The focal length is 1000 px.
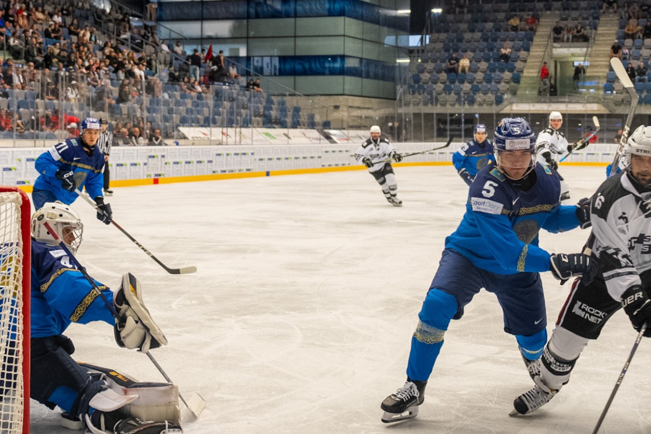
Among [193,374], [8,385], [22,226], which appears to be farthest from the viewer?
[193,374]

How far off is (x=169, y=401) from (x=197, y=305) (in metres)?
2.91

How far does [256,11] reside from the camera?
3378 centimetres

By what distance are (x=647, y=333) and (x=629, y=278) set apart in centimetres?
22

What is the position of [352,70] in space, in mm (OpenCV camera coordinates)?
(875, -4828, 33410)

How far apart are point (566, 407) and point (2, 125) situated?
1265 cm

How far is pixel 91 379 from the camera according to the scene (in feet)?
12.7

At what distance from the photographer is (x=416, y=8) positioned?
1500 inches

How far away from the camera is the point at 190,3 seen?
34.3m

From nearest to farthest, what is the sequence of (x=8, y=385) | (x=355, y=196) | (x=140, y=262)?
(x=8, y=385), (x=140, y=262), (x=355, y=196)

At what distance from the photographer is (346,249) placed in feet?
32.9

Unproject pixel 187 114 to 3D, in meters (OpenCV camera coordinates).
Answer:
(-2.88, -2.14, 20.73)

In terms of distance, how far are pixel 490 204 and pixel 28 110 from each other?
1327cm

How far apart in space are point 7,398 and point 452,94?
90.4 ft

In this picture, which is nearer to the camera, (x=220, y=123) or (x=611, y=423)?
(x=611, y=423)

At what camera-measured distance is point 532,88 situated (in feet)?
103

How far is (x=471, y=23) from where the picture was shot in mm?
36417

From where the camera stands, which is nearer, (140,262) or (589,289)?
(589,289)

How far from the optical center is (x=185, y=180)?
786 inches

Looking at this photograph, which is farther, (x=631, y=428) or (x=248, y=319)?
(x=248, y=319)

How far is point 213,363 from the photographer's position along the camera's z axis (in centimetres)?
511

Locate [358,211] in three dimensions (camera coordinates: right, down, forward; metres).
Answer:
(0.46, -0.07, 14.29)

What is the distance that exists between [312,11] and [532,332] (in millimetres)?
29557
